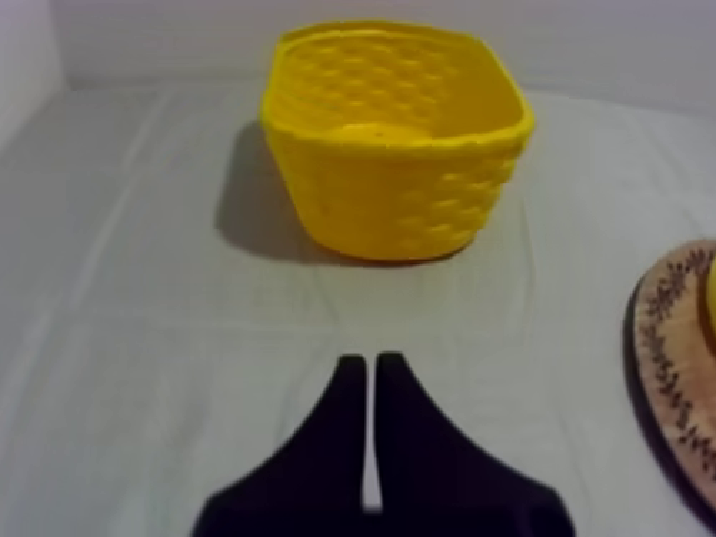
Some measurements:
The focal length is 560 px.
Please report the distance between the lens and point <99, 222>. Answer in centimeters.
45.5 cm.
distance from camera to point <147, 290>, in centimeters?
39.8 cm.
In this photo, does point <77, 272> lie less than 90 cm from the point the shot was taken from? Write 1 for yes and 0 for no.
1
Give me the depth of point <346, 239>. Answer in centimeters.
40.3 cm.
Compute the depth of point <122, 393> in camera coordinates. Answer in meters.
0.327 m.
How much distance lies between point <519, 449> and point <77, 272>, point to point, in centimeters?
35.4 cm.
